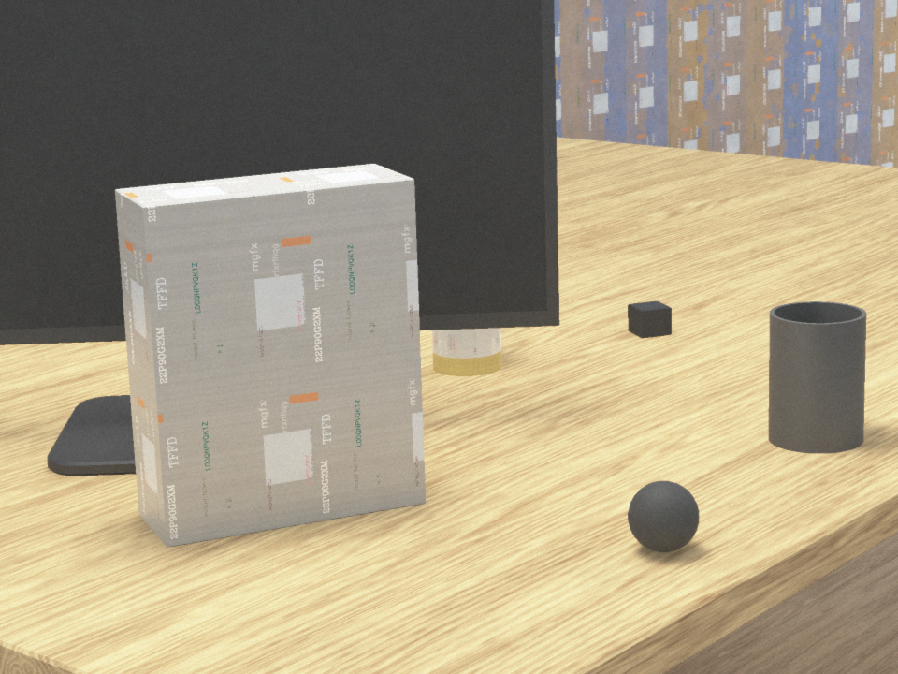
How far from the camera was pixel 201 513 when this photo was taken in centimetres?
121.8

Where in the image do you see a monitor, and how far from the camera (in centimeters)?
[262, 114], 137.8 centimeters

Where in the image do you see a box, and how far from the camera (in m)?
(272, 349), 1.213 m

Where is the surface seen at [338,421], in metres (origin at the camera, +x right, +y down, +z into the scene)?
(-0.070, 0.053, 1.242)

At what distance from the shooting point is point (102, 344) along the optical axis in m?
1.711

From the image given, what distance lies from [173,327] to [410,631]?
246 millimetres

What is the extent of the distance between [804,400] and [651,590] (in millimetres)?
279

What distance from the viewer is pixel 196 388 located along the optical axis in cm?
119.9

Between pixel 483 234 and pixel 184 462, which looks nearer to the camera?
pixel 184 462

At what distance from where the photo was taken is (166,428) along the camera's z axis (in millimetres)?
1197

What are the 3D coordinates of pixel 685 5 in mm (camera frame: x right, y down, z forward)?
(665, -933, 5533)

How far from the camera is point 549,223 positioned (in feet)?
4.598

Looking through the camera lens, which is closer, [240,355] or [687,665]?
[240,355]

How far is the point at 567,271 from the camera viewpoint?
193.6 cm

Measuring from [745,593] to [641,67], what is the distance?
4.444 meters

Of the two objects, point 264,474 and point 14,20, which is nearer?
point 264,474

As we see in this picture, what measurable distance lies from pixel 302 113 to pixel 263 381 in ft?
0.806

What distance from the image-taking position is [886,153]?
616.3 centimetres

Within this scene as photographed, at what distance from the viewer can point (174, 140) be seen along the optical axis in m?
1.381
